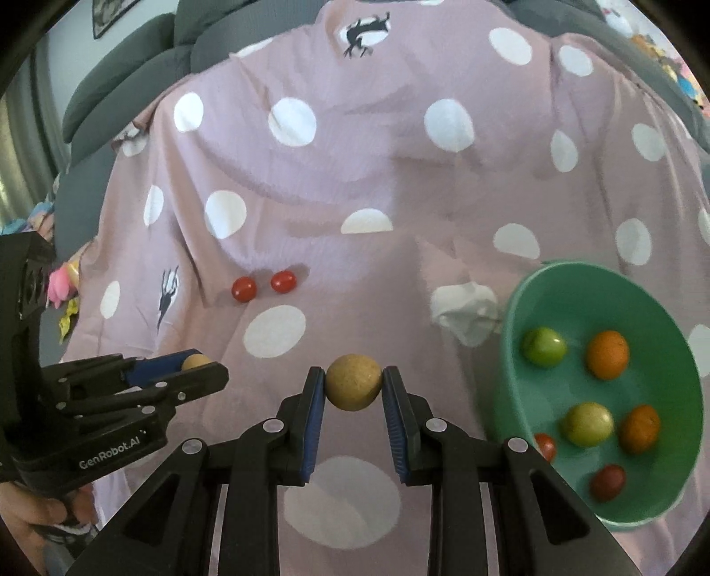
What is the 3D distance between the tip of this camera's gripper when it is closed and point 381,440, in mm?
75

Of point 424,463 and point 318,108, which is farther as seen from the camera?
point 318,108

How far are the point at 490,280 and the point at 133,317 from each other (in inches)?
18.71

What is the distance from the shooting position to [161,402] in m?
0.103

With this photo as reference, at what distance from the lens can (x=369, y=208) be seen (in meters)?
0.352

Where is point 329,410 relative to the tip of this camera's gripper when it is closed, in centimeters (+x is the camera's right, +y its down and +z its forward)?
(-2.0, 4.6, 7.1)

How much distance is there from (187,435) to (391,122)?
0.401 meters

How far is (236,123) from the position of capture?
0.964 ft

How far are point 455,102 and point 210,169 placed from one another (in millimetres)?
344

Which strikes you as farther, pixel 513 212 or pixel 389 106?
pixel 513 212

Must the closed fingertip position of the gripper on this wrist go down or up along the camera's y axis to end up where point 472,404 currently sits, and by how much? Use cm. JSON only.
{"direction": "down", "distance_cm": 2.7}

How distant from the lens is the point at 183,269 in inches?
11.63

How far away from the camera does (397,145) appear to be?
29.7 cm

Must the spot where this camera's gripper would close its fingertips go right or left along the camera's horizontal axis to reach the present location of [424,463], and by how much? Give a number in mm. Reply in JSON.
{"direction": "right", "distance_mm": 19}

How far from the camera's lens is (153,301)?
12.35 inches

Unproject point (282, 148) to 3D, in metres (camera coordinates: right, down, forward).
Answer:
(-0.094, -0.203, 0.308)

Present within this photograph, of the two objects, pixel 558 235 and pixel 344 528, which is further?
pixel 558 235

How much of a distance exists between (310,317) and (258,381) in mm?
86

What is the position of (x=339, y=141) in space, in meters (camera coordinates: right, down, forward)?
(-0.018, -0.203, 0.299)

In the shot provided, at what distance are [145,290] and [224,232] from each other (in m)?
0.162

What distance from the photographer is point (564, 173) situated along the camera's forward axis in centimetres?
28.6

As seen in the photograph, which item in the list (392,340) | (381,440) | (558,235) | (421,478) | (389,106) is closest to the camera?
(421,478)

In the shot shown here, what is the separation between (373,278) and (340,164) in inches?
6.14

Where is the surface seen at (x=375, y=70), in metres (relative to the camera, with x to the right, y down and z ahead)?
(0.026, -0.286, 0.244)

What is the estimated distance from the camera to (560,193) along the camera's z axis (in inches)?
11.50

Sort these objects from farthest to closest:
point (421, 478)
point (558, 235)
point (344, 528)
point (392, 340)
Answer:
point (558, 235) > point (392, 340) > point (344, 528) > point (421, 478)

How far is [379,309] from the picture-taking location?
0.269 m
